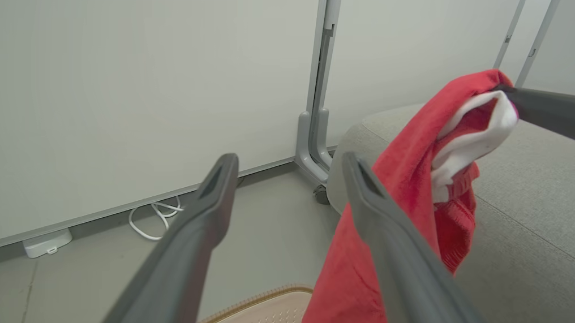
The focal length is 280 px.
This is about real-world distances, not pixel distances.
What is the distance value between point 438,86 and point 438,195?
119.5cm

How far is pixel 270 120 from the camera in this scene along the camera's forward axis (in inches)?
32.11

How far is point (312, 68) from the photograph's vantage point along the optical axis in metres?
0.797

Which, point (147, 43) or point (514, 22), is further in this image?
point (514, 22)

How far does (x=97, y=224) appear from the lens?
2.470ft

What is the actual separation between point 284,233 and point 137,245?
1.206ft

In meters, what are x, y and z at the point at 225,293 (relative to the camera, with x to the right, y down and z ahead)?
(-0.132, 0.284, 0.620)

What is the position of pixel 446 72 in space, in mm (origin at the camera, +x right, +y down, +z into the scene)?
(694, -389, 1141)

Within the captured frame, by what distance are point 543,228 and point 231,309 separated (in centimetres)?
44.5

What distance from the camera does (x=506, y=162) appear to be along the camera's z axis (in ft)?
1.427

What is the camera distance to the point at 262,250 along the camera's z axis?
2.353 feet

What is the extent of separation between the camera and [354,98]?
956 mm

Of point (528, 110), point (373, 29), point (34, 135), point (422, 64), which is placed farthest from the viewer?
point (422, 64)

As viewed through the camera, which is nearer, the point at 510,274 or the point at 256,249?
the point at 510,274

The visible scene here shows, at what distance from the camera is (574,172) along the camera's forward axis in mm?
412

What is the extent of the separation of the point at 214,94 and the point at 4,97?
0.385 meters

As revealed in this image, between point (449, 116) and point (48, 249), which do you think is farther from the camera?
point (48, 249)

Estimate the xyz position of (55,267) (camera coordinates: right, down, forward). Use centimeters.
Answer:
(-52.5, 24.1, 64.0)

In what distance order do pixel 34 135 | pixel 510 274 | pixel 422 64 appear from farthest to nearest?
pixel 422 64
pixel 34 135
pixel 510 274

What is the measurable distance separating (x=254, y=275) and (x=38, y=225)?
49.5 centimetres

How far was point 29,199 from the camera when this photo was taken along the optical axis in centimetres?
58.9

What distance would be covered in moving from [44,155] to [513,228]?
82.9 cm

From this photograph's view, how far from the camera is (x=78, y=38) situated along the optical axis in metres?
0.492
